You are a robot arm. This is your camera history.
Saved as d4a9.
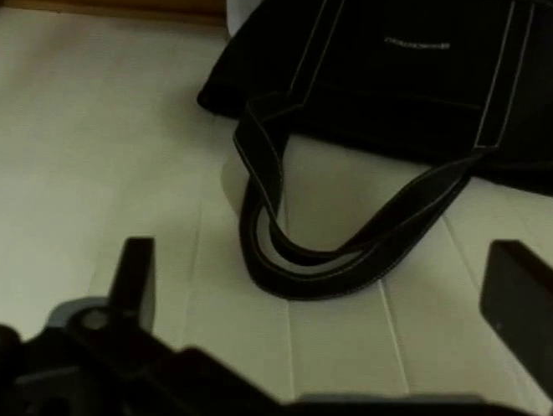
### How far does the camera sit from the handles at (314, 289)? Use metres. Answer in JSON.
{"result_m": 0.52}

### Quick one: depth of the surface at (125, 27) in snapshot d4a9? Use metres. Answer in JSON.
{"result_m": 1.10}

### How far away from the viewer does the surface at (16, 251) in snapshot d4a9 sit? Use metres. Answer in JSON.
{"result_m": 0.53}

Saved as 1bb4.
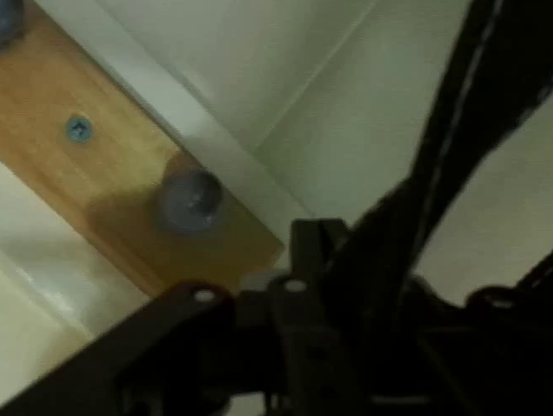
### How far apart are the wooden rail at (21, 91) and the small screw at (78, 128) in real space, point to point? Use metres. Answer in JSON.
{"result_m": 0.02}

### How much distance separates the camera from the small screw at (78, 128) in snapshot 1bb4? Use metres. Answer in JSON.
{"result_m": 0.19}

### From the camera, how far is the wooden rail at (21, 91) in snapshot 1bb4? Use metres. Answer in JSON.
{"result_m": 0.18}

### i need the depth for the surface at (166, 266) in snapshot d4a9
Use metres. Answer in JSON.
{"result_m": 0.54}

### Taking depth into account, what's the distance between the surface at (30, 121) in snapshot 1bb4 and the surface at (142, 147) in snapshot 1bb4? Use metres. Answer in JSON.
{"result_m": 0.04}

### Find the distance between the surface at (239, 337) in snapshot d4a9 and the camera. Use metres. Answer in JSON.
{"result_m": 0.49}

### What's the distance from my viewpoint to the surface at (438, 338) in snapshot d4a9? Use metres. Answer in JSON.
{"result_m": 0.51}

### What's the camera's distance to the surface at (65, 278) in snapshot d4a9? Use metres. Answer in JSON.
{"result_m": 0.51}

